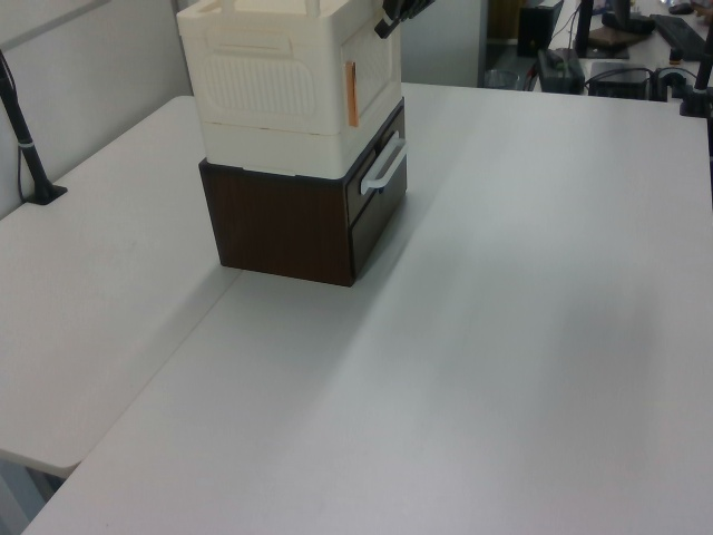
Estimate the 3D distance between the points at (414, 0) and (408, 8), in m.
0.016
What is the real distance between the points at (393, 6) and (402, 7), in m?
0.033
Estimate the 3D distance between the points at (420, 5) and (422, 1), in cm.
0.7
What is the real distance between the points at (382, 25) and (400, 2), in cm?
7.0
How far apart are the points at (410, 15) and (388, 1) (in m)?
0.070
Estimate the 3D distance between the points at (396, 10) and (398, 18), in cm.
3.3
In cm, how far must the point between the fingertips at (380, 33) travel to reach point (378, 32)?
0.7
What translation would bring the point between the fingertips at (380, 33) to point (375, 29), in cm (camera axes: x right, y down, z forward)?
-0.7, -0.5, -0.6
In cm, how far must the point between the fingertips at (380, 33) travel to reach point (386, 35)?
1.5
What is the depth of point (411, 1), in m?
1.032
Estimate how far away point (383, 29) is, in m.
1.077
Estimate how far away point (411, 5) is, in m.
1.034
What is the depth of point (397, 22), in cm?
107.3
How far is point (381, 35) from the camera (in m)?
1.087
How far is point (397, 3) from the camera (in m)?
1.007
